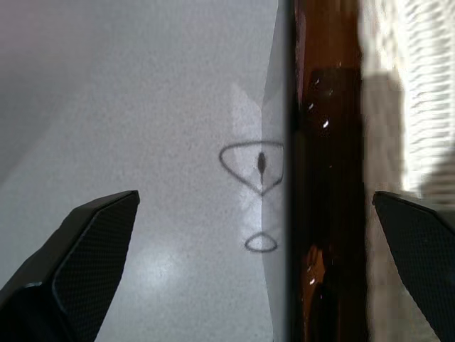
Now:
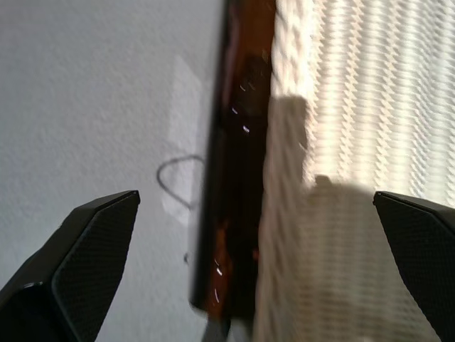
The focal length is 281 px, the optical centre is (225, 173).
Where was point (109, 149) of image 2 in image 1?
[178, 182]
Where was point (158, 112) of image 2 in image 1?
[219, 141]
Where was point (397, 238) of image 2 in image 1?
on the gripper
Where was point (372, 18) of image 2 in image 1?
out of view
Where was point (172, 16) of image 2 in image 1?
[224, 44]
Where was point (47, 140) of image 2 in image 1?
[123, 178]
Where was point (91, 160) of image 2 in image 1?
[162, 194]
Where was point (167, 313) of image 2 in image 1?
[247, 340]
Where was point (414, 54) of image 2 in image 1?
out of view
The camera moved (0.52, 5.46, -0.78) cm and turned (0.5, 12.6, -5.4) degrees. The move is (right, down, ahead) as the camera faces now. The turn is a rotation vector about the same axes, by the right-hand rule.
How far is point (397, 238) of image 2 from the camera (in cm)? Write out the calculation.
In image 1: it moves with the camera, so can't triangulate
Depth ≈ 9.5 cm
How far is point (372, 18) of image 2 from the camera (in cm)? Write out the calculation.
In image 1: out of view, so can't triangulate
Depth ≈ 17.5 cm
